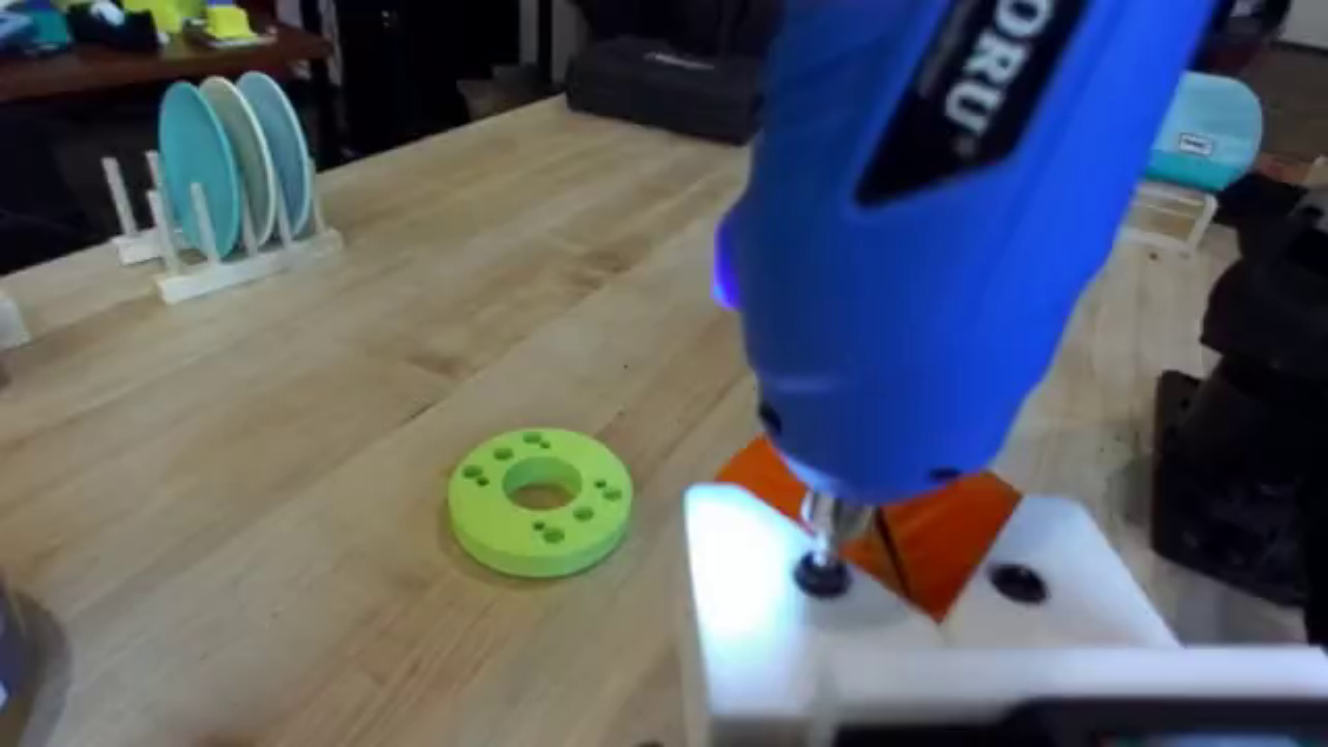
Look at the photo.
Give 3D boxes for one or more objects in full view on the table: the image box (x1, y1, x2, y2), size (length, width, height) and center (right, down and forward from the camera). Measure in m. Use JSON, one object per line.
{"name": "green round disc", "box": [446, 427, 633, 577], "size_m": [0.086, 0.081, 0.020], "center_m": [-0.060, 0.065, 0.369]}

